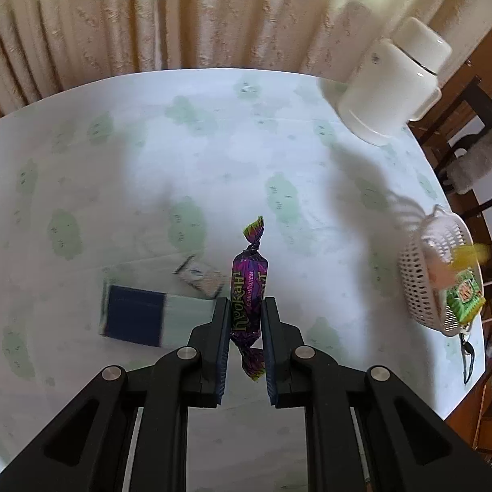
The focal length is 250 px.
> Under the convention that brightness falls off with distance from the lens in a depth image, which object shows up more dimly, the small sachet seen at 202,276 or the purple wrapped candy seen at 249,290?
the small sachet
> If depth keying removed only the more distant of the small sachet seen at 202,276 and the purple wrapped candy seen at 249,290, would the purple wrapped candy seen at 249,290 disappear from the picture?
no
> For someone facing the lens head-on, which arm, right or left, could reach the basket seen at 426,290 without crossing their body?
left
> Suppose the basket seen at 426,290 gets nudged to the left in the picture; would it end up more centred?
yes
